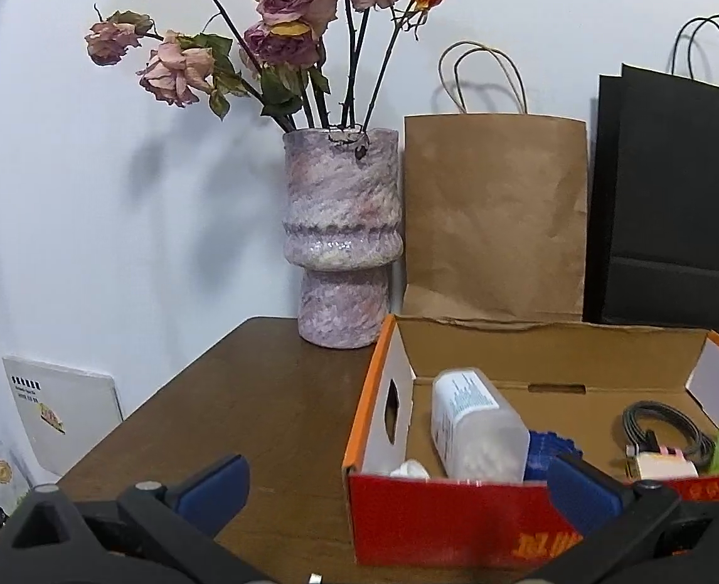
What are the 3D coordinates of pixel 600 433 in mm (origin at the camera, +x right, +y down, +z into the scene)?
(202, 116, 343)

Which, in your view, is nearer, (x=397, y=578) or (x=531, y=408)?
(x=397, y=578)

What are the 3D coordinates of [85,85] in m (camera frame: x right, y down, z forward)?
(-0.472, -0.363, 0.646)

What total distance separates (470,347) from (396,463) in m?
0.159

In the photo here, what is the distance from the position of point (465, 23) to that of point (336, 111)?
0.639ft

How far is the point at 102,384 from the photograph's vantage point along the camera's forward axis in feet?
2.646

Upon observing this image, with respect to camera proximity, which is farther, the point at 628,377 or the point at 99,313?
the point at 99,313

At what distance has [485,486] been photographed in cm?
19.7

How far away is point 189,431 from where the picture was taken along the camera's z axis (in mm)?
367

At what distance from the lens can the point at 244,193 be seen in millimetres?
630

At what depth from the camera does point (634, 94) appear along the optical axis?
374mm

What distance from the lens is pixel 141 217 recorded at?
685mm

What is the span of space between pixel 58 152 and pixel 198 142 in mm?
324

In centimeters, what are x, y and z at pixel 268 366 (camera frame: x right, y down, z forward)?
(-9.8, 7.7, 49.0)

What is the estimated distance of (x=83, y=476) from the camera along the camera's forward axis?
0.302 meters

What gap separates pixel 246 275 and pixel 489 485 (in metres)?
0.529

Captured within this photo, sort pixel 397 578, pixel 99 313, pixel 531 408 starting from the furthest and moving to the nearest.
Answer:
pixel 99 313, pixel 531 408, pixel 397 578

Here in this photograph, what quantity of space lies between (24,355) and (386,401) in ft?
3.195

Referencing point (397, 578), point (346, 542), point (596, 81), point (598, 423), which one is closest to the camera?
point (397, 578)

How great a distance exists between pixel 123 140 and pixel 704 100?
2.565ft

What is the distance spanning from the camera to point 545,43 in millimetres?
474

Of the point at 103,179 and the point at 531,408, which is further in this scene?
the point at 103,179

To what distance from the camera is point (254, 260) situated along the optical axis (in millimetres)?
653
